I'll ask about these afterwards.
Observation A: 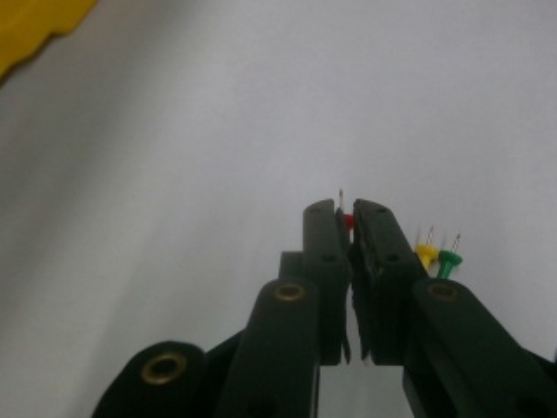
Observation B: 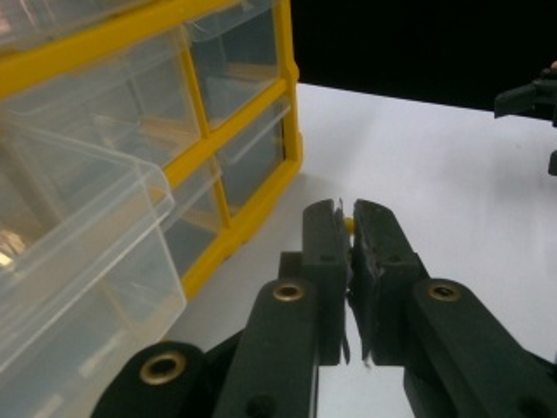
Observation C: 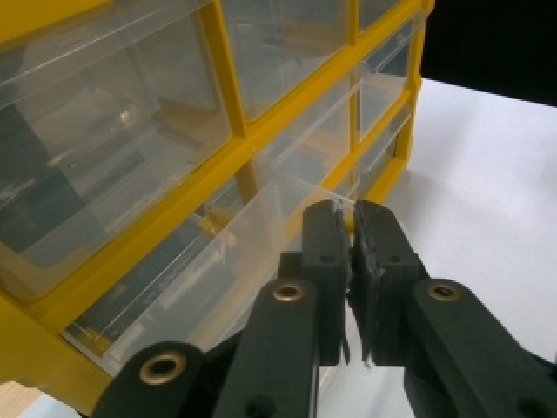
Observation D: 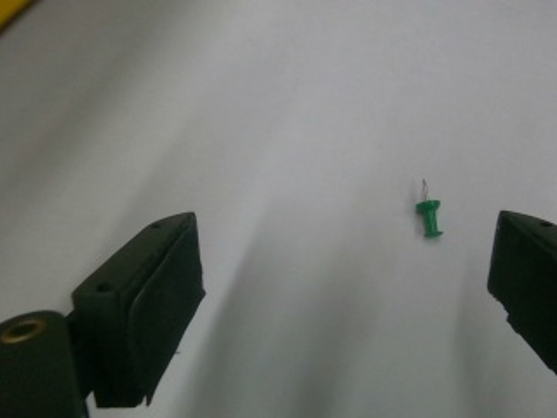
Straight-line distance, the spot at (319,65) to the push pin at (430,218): 8.4 centimetres.
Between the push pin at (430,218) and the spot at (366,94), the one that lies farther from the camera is the spot at (366,94).
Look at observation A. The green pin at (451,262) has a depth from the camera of 13.8 centimetres.
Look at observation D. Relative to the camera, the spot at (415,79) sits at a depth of 16.8 centimetres.
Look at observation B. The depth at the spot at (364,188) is 41.4 centimetres.
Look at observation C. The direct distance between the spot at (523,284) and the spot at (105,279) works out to 36.6 centimetres.
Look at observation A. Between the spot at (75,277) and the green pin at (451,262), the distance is 13.9 centimetres.
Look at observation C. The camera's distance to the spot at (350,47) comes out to 25.7 centimetres.
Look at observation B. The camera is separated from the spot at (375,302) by 7.8 centimetres.
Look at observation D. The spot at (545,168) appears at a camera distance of 15.2 centimetres.
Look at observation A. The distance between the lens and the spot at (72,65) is 18.2 centimetres.
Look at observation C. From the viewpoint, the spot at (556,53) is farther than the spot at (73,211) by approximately 53.5 centimetres.
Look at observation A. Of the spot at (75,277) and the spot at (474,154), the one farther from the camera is the spot at (474,154).
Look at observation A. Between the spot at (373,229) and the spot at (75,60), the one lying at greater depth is the spot at (75,60).
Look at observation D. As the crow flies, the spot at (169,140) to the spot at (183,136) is 0.6 centimetres.
